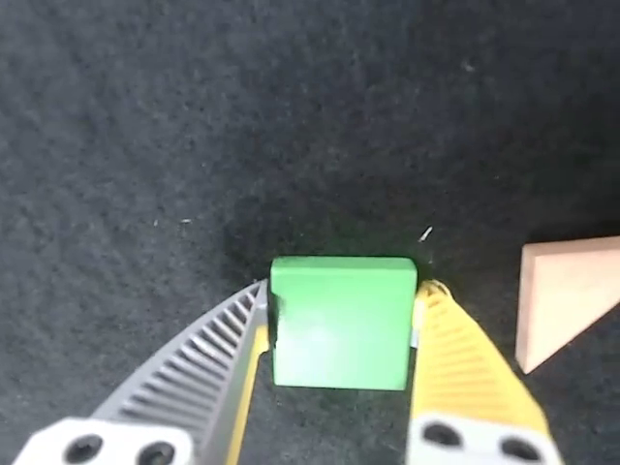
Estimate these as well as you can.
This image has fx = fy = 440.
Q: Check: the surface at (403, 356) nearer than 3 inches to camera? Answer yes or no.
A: no
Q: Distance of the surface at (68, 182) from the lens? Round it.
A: 5 inches or so.
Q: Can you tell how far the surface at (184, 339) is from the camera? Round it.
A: Its depth is about 4 inches.
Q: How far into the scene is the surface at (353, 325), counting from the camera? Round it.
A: 5 inches.
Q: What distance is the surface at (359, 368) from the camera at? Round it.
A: Around 5 inches.
